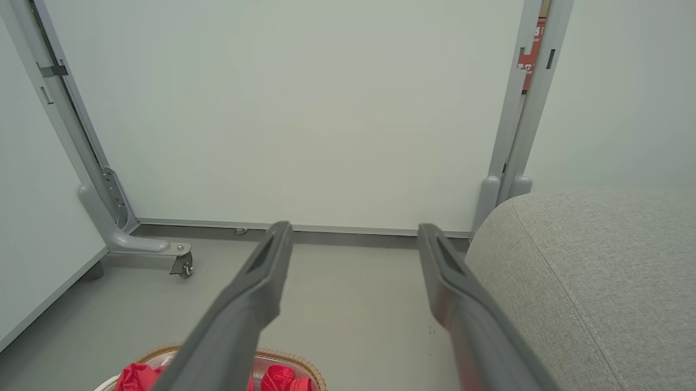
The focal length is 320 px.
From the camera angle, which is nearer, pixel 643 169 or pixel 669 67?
pixel 669 67

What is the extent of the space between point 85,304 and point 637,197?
1.080 metres

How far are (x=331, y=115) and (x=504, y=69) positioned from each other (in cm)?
35.3

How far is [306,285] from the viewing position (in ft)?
2.469

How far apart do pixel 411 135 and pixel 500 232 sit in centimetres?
32.7

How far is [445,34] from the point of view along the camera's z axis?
59.3 centimetres

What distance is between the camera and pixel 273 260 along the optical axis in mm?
90

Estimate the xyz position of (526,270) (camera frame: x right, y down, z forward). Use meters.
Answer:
(0.201, 0.085, 0.352)

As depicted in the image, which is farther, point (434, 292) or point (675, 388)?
point (675, 388)

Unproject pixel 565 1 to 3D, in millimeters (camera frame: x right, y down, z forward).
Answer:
(383, -343, 553)

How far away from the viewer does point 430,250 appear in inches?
3.76

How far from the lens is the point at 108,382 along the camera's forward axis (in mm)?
390

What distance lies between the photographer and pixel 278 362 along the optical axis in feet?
1.434

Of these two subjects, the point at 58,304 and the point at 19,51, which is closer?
the point at 19,51

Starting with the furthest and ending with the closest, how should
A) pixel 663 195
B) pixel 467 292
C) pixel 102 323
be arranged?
pixel 102 323
pixel 663 195
pixel 467 292

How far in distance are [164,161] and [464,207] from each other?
0.751m

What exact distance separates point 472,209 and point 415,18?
43.8 centimetres

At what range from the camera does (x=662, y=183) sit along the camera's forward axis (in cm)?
68.4

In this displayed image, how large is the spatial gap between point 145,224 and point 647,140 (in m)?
1.274

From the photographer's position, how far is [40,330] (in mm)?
652

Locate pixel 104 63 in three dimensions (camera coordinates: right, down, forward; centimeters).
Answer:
(-53.6, -29.1, 67.5)

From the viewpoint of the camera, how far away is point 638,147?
65.4 cm

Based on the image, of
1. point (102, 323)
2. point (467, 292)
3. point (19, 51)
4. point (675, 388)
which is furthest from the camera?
point (102, 323)
